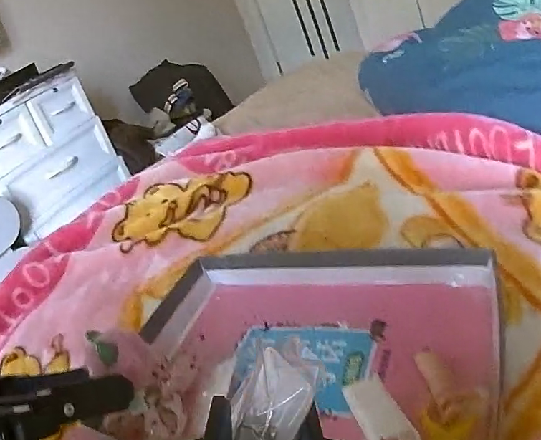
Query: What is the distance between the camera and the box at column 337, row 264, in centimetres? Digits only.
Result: 41.5
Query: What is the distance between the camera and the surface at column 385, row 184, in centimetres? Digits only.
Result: 57.0
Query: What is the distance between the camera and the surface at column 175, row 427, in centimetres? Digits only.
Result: 29.5
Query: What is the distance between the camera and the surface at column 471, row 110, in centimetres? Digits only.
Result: 53.7
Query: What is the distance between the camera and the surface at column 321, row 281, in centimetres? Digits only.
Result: 42.8
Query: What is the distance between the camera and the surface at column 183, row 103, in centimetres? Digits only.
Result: 221.6
